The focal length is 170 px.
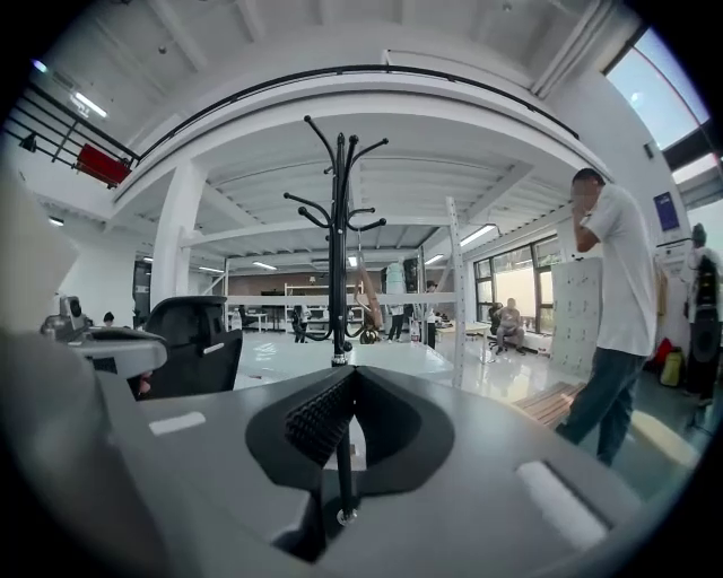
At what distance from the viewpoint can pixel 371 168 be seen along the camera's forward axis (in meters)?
1.715

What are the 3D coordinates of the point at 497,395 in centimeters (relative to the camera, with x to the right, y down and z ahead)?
(180.7, 148.9, 166.7)

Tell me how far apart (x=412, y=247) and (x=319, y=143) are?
4.400 ft

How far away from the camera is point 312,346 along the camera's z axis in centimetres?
137.5

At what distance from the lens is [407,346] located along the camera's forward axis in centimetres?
133.1

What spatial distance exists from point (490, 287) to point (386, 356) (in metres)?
4.378

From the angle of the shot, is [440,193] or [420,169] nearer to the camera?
[420,169]

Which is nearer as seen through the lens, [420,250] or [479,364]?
[420,250]

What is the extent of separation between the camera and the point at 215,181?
1569 mm

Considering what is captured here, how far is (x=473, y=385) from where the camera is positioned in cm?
207.2

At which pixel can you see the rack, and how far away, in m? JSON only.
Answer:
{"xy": [340, 260], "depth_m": 0.468}

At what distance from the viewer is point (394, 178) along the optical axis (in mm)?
1893

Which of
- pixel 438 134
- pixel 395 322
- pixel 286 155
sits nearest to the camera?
pixel 438 134

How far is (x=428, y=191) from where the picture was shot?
2119 mm

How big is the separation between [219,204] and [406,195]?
2.690 metres

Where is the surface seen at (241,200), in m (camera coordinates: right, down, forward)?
(-1.794, -1.247, 2.094)

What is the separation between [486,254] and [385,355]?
4.466 meters

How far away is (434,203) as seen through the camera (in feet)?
7.925
